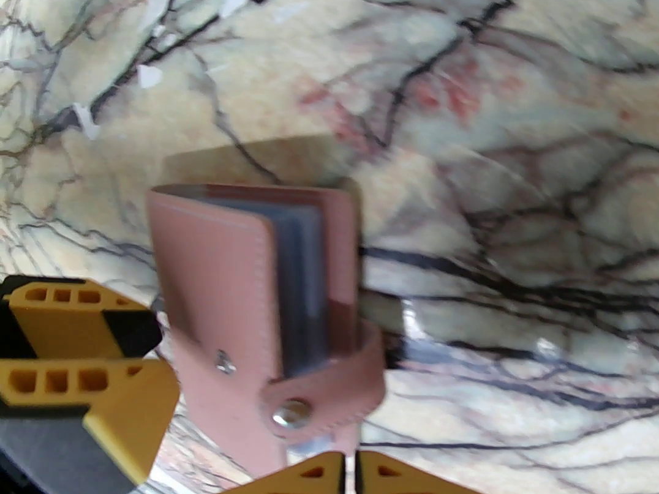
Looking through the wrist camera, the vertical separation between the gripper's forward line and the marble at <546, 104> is 0.071 m up.
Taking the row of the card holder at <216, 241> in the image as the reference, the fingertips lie below it.
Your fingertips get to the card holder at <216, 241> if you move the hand 0.040 m left, 0.032 m up and 0.039 m forward.
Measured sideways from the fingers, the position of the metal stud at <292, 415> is 0.019 m left.
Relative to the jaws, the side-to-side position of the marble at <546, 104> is 0.047 m right.
